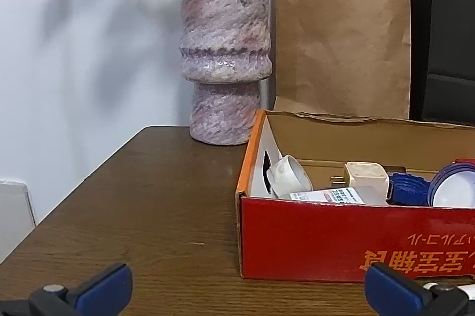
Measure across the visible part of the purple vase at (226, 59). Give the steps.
Physical size ≈ 11.9 cm
Edges: (182, 61), (269, 58)
Size in the image = √((269 − 182)² + (61 − 58)²) = 87 px
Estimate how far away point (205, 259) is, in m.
0.286
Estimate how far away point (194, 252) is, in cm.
29.5
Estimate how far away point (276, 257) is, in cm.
24.9
